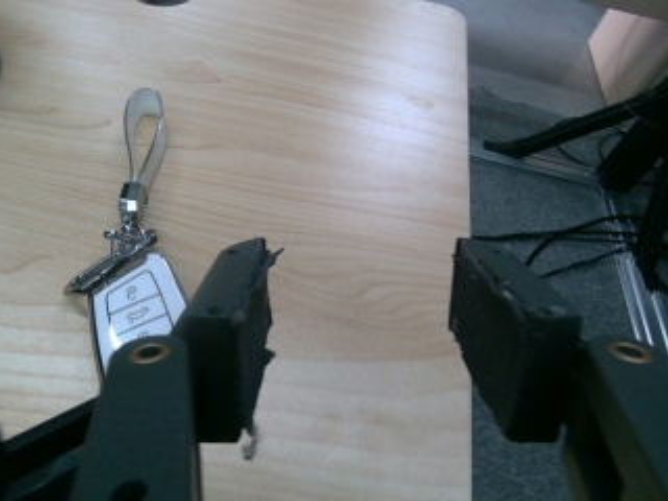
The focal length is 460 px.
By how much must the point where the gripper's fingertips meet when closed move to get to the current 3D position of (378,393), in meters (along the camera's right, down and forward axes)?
(0.012, 0.053, 0.076)

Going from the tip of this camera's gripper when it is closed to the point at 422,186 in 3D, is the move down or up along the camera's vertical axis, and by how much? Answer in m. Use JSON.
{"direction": "up", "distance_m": 0.044}

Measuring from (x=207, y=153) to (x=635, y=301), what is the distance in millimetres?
1173

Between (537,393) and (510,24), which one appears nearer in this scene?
(537,393)

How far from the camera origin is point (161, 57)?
306 millimetres

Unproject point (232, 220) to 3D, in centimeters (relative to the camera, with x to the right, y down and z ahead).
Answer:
(-5.2, -1.5, 23.1)

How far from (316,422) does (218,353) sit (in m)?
0.119

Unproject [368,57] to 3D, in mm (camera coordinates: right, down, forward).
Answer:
(26, -146, 343)

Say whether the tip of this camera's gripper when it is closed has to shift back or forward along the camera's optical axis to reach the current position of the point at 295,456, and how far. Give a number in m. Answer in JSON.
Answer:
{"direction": "forward", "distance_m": 0.057}

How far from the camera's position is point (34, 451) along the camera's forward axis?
6.0 centimetres

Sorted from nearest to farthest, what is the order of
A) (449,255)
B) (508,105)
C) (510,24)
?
(449,255), (508,105), (510,24)

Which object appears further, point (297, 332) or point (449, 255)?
point (449, 255)

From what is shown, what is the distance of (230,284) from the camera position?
82 millimetres

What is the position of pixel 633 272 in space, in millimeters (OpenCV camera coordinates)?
(755, 55, 1152)

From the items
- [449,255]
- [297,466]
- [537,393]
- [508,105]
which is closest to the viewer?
[537,393]

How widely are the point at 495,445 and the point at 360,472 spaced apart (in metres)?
0.788

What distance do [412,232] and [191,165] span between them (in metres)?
0.127

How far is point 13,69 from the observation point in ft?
0.909

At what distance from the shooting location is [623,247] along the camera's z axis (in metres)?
1.201

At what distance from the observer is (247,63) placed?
316mm

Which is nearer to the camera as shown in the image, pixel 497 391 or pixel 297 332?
pixel 497 391

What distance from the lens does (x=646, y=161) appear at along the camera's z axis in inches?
49.47

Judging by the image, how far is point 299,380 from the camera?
0.612ft

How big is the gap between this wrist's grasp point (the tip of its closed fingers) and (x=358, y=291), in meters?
0.105

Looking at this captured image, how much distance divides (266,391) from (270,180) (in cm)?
11.8

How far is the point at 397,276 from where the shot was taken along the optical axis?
22.5 cm

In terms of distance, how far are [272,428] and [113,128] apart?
0.634 ft
